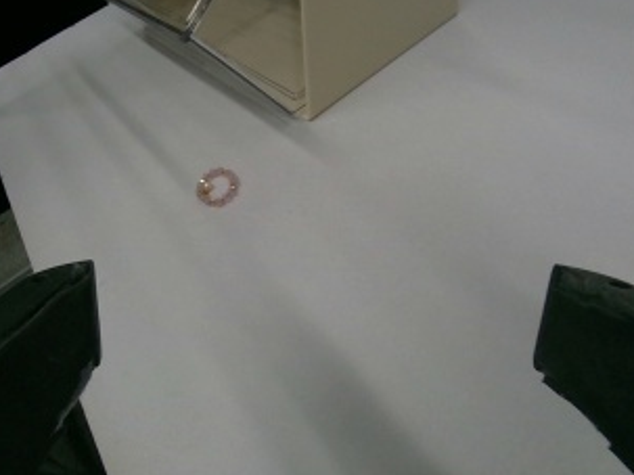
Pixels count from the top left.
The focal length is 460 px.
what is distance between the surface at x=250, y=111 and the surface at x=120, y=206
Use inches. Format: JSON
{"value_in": 4.0}
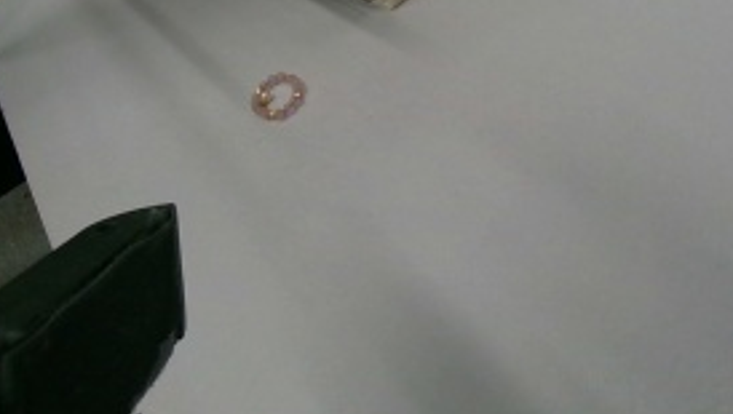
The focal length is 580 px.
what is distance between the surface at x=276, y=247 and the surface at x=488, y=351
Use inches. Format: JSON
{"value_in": 3.4}
